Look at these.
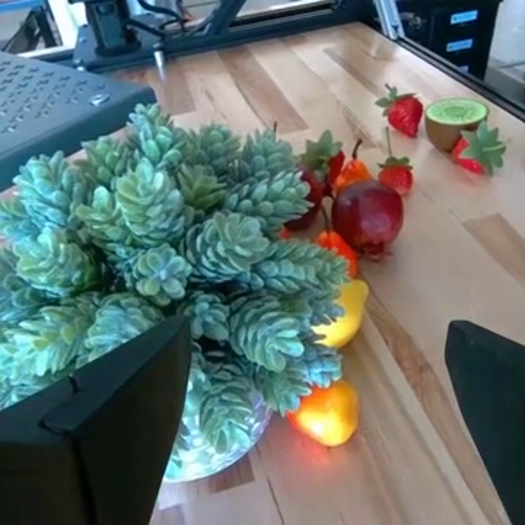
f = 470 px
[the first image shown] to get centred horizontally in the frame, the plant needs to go right.
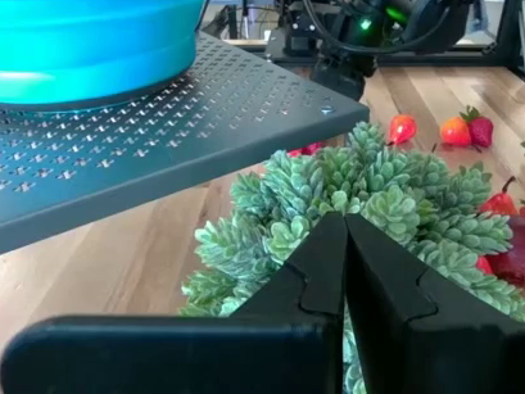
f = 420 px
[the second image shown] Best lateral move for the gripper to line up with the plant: right.
